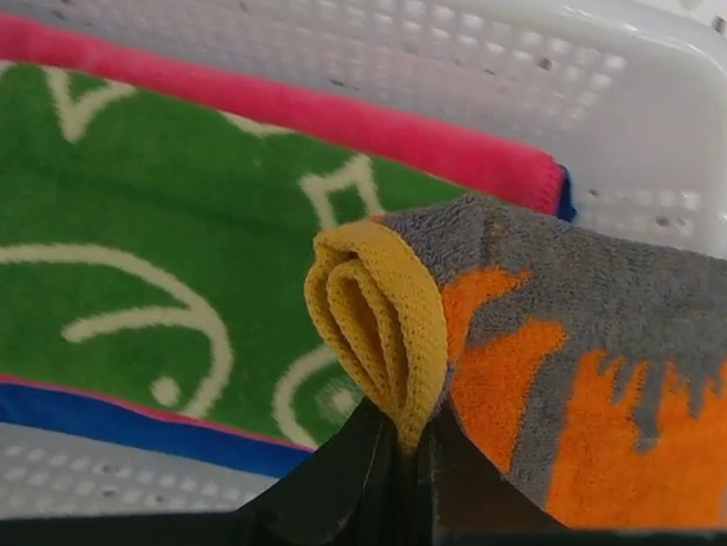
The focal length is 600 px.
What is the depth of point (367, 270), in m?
0.112
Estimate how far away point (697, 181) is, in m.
0.211
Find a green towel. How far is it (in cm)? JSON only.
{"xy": [131, 255], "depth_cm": 23.9}
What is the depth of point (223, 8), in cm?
22.7
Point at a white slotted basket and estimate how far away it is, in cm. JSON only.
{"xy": [641, 101], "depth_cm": 22.2}
